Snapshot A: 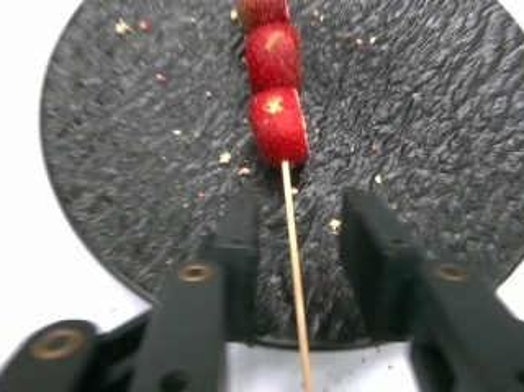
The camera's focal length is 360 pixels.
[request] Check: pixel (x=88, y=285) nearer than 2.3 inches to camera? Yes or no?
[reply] No
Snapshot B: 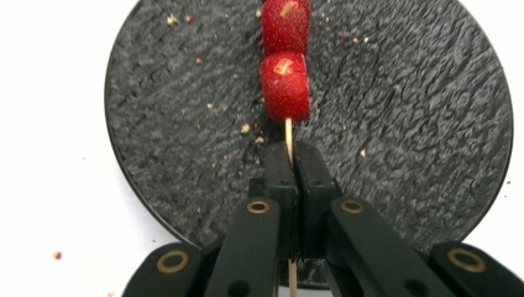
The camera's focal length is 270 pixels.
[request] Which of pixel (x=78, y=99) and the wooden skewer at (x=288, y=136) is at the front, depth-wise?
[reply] The wooden skewer at (x=288, y=136)
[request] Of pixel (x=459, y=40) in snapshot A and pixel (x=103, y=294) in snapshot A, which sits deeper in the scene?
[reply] Pixel (x=459, y=40) in snapshot A
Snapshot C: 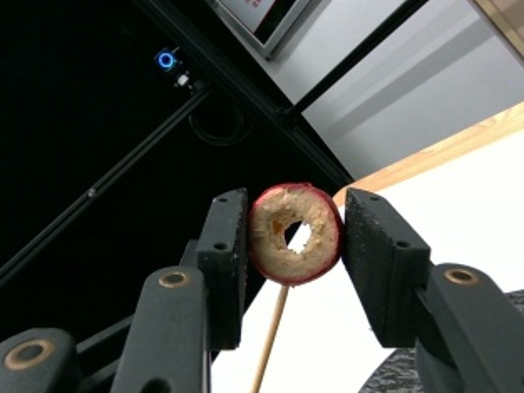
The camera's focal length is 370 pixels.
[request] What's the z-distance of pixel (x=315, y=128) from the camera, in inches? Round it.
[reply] 67 inches
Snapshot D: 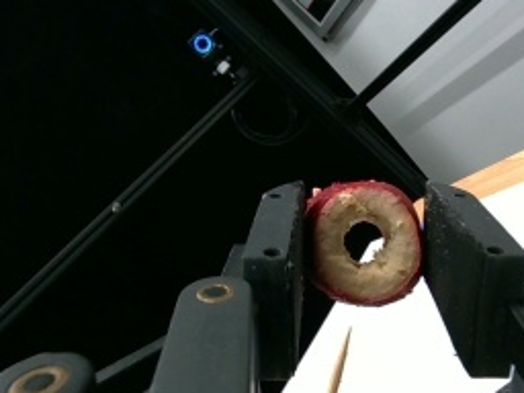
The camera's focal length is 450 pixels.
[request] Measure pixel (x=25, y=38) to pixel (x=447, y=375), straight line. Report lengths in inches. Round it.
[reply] 53 inches
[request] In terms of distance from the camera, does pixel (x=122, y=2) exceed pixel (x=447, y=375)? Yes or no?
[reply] Yes
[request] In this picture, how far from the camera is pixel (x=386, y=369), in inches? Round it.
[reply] 14 inches
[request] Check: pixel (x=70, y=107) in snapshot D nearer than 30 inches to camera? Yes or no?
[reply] No
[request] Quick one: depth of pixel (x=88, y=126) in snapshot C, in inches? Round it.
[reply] 48 inches
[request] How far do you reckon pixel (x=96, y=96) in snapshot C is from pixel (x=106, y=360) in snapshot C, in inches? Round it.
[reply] 54 inches
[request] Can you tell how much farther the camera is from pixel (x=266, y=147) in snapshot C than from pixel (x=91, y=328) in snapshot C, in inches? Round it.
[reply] 17 inches
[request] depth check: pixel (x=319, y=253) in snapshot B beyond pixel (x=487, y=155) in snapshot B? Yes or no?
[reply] No
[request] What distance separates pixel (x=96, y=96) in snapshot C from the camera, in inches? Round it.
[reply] 50 inches
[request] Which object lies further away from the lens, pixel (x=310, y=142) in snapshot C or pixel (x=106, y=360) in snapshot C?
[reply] Pixel (x=310, y=142) in snapshot C
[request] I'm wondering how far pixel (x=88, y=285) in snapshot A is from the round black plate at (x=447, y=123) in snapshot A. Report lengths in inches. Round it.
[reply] 6 inches
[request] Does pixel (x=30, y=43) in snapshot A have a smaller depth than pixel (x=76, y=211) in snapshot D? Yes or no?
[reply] Yes
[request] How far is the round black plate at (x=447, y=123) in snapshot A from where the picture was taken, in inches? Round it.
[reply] 6 inches
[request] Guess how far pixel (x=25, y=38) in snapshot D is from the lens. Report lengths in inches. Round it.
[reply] 50 inches
